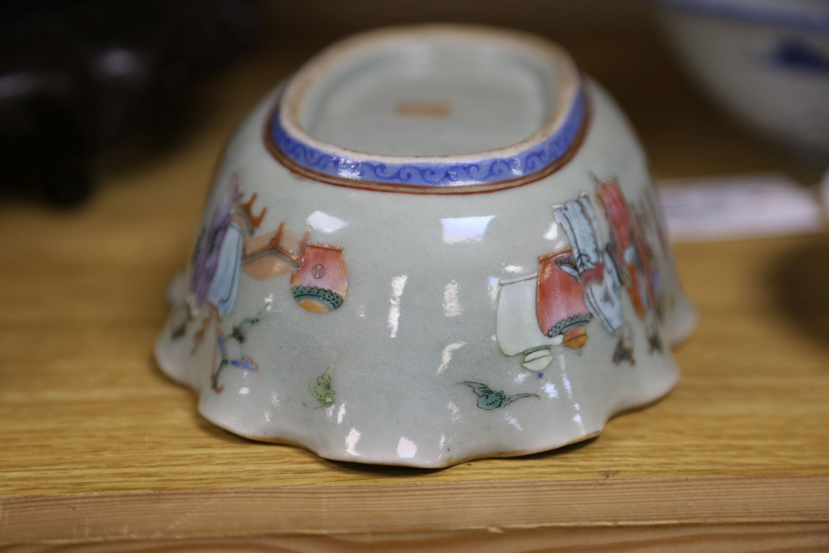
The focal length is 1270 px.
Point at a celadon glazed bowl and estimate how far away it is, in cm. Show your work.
Position in the image: (429, 258)
Edge pixels: (172, 312), (656, 216)
Size in pixels = √((656 − 172)² + (312 − 216)²) = 493 px
Actual size ≈ 13.5 cm
Depth = focal length × actual size ÷ size in pixels = 1270 × 13.5 ÷ 493 = 34.8 cm
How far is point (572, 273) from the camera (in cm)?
34.5
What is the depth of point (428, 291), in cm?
33.4
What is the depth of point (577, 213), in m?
0.35
